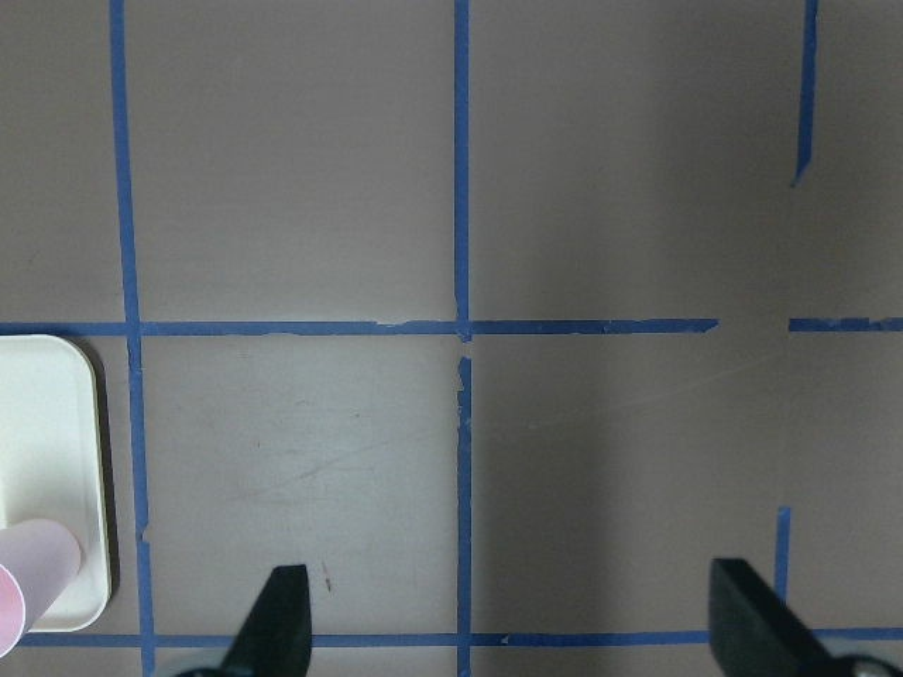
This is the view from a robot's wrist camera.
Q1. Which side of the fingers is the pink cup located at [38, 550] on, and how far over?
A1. 298 mm to the left, approximately.

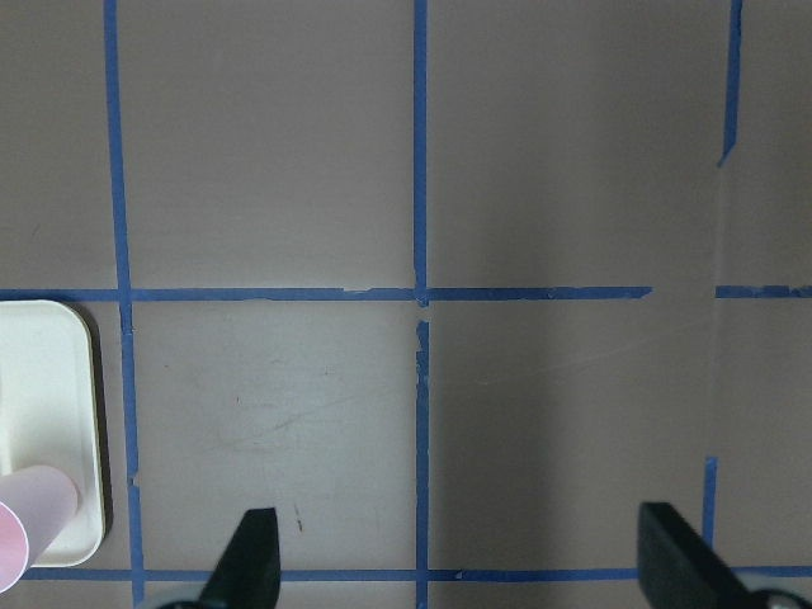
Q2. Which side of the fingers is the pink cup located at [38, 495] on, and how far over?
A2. 293 mm to the left, approximately.

